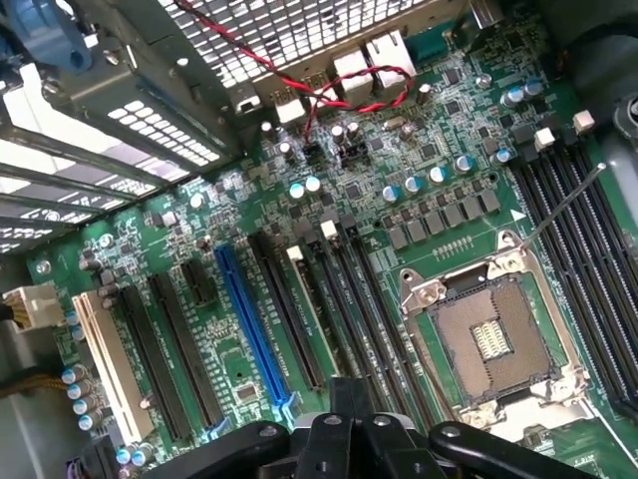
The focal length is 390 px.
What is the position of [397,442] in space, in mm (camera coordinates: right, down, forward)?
(19, 48, 95)

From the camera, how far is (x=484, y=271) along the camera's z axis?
0.21m

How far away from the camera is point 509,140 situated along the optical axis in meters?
0.21

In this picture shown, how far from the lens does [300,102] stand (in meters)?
0.20

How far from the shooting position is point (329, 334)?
0.21 metres

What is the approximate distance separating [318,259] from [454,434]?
0.411 feet

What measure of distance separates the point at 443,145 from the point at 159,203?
0.16 meters

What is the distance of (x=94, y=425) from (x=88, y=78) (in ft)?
0.64

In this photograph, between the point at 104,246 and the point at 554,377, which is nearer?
the point at 554,377

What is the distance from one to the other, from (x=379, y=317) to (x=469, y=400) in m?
0.06

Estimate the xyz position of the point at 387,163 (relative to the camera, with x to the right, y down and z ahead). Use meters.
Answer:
(0.038, -0.044, 0.215)

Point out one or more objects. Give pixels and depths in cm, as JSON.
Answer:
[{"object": "socket", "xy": [493, 340], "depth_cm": 20.9}]

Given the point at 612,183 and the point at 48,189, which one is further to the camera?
the point at 612,183

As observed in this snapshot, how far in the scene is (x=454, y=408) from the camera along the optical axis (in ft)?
0.68

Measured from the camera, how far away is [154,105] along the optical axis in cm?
13.3

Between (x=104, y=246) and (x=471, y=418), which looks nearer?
(x=471, y=418)

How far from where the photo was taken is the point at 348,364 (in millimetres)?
213

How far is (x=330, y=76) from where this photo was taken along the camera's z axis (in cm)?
20.4
